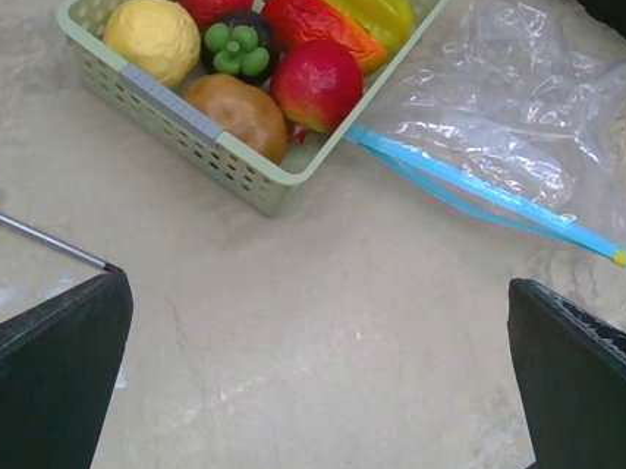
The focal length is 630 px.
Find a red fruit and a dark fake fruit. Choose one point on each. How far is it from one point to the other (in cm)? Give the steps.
Red fruit: at (315, 78), depth ≈ 48.6 cm
Dark fake fruit: at (238, 40), depth ≈ 48.2 cm
Difference across the image ≈ 6.5 cm
Depth difference = 48.6 − 48.2 = 0.4 cm
Straight-line distance = √(difference across the image² + depth difference²) = √(6.5² + 0.4²) = 6.5 cm
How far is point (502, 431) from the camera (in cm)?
47.4
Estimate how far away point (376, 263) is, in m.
0.507
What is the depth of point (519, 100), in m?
0.605
